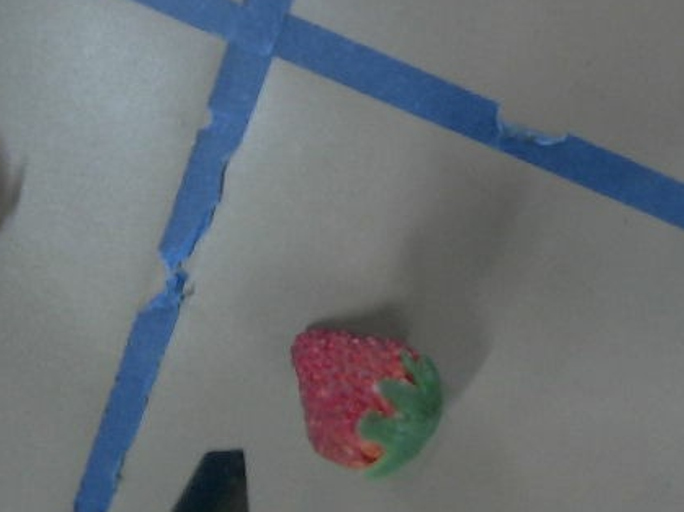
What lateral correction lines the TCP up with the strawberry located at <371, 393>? Left 2.2 cm.
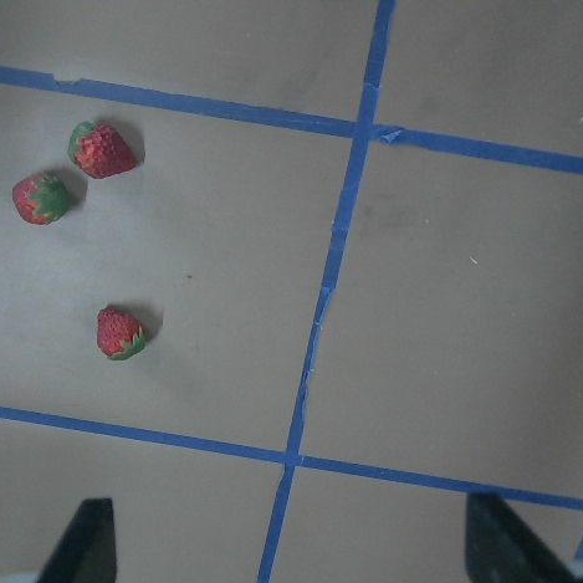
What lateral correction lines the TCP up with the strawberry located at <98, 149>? Left 9.7 cm.
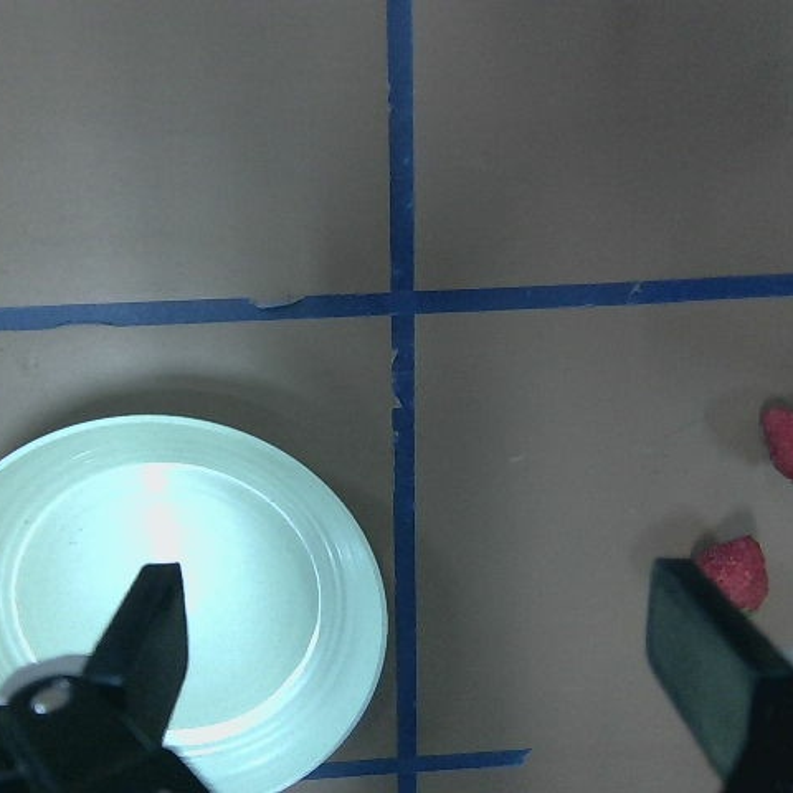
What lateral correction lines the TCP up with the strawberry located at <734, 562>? Right 15.2 cm.
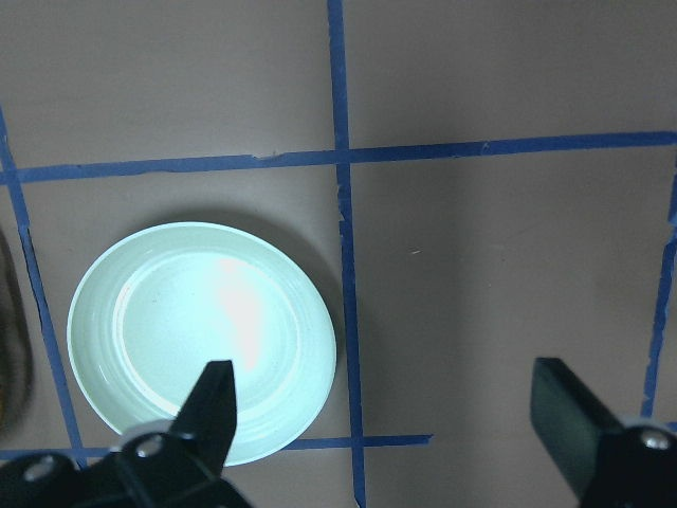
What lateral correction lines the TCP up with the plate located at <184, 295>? Left 13.8 cm.
